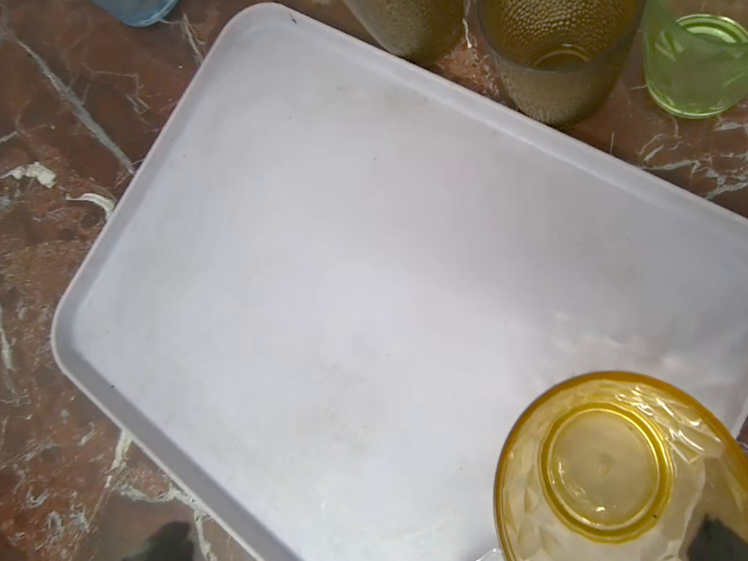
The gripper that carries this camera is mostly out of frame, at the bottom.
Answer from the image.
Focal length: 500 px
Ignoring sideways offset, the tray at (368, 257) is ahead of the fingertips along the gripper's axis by 21 centimeters.
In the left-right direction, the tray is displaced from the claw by 4 centimeters to the left.
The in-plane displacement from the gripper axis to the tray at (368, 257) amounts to 4 centimeters to the left and 5 centimeters down.
